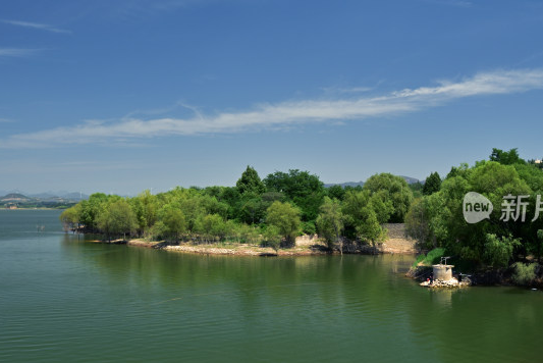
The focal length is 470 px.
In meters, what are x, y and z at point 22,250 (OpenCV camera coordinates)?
(-35.44, 9.94, 66.88)

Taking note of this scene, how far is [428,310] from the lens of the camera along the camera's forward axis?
29.7 meters

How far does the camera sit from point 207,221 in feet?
233

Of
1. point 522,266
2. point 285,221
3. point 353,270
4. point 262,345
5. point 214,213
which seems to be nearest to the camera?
point 262,345

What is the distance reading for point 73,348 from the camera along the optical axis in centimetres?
2153

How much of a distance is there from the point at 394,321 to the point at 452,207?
17397 millimetres

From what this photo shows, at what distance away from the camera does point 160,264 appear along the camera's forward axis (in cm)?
5336

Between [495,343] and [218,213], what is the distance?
60309 millimetres

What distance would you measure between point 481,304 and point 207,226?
4641 cm

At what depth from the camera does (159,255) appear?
209ft

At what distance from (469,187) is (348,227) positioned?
28888 millimetres

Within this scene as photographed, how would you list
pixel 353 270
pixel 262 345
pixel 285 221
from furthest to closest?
pixel 285 221, pixel 353 270, pixel 262 345

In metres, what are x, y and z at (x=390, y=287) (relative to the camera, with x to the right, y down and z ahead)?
(9.99, 8.88, 38.39)

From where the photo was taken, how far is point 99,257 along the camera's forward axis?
60.1 m

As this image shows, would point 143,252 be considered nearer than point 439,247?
No

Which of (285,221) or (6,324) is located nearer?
(6,324)

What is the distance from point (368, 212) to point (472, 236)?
26.1m

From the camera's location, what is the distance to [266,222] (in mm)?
70347

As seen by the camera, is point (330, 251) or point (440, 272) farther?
point (330, 251)

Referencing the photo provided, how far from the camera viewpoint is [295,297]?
112 feet

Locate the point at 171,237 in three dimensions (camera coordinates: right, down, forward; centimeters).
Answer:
(-1602, 906, 7497)

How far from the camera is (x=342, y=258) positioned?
5984 cm

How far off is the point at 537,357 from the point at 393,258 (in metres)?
39.7
